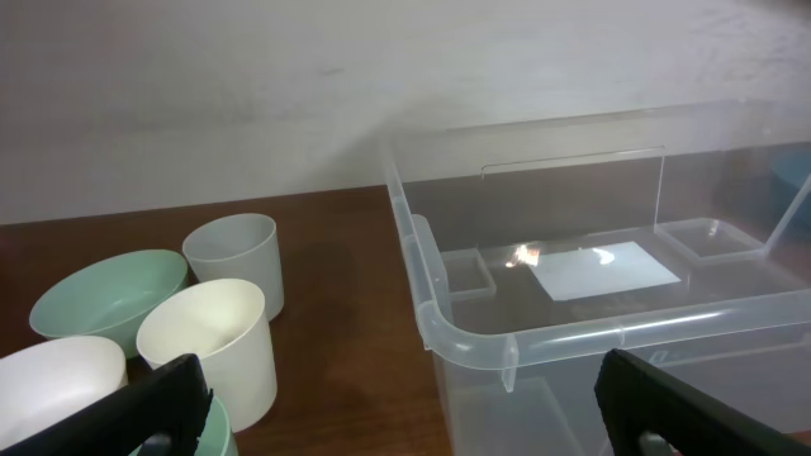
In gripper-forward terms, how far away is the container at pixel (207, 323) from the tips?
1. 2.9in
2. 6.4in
2
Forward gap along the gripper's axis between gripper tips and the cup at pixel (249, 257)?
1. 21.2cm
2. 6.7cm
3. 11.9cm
1
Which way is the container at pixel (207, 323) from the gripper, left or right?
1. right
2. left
2
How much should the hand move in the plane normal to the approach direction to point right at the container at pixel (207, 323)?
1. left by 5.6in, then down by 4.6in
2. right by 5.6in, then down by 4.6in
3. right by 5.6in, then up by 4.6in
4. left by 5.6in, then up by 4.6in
1
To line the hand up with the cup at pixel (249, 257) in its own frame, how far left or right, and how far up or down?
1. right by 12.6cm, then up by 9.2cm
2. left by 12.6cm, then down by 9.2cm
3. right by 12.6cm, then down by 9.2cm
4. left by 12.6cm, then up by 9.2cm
2
